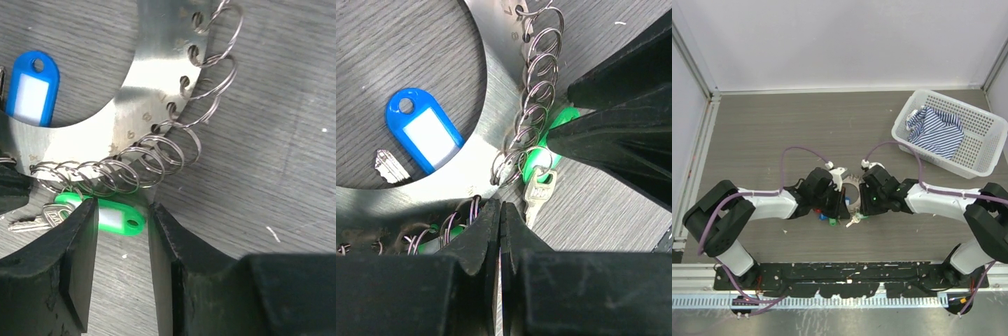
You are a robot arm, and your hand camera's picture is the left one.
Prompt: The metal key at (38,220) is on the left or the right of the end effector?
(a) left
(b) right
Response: a

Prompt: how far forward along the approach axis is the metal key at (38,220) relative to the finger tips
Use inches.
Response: 0.3 inches

